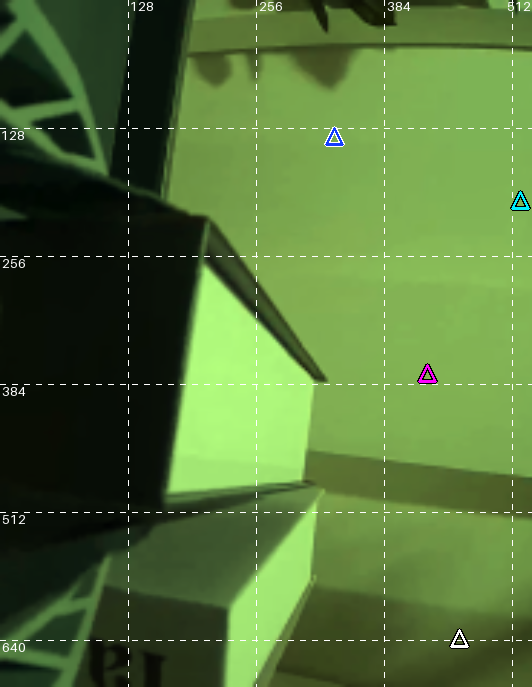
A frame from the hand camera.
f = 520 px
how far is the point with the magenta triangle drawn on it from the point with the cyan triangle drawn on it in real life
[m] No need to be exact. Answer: Around 0.6 meters.
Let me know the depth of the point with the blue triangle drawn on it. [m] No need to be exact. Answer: Around 1.7 meters.
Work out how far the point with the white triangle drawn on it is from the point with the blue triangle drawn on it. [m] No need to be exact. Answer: Around 1.6 meters.
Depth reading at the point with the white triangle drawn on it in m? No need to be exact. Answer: Around 1.5 meters.
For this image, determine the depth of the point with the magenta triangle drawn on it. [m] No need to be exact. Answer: Around 1.4 meters.
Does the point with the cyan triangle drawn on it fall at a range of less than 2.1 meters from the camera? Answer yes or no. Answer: Yes.
